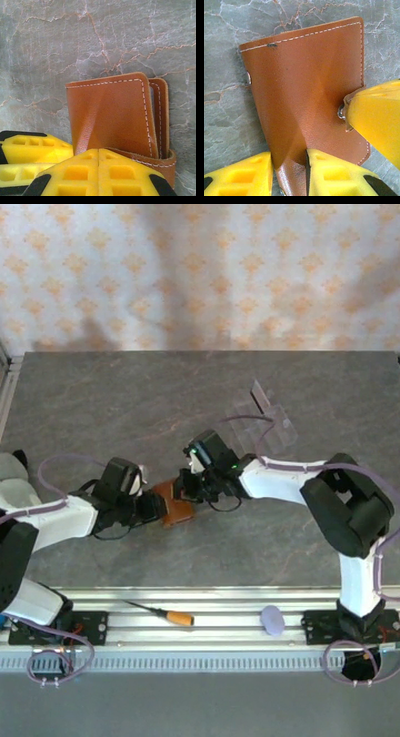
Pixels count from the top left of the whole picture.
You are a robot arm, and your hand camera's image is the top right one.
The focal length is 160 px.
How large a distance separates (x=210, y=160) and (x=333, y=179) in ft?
0.198

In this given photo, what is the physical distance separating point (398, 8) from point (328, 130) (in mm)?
152

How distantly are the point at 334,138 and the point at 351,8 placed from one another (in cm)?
9.9

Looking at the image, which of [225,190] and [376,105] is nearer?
[225,190]

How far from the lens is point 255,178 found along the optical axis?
0.062 metres

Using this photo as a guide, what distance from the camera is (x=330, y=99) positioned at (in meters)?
0.096

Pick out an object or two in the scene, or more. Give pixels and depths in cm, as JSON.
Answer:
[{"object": "small metal snap", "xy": [340, 110], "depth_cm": 10.4}]

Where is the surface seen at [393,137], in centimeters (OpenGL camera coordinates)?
(3.9, -1.7, -7.2)

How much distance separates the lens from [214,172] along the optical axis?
6.4 centimetres

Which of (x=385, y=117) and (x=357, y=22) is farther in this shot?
(x=357, y=22)

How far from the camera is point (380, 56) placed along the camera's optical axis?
0.160 m

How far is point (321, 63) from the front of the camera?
87 mm

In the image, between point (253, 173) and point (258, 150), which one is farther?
point (258, 150)

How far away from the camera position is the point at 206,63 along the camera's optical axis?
0.229ft

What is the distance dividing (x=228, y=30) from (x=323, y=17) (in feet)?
0.212

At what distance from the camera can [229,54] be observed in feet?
0.248

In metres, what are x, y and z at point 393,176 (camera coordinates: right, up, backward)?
(0.121, -0.105, -0.223)

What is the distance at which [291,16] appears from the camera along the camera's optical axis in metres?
0.094
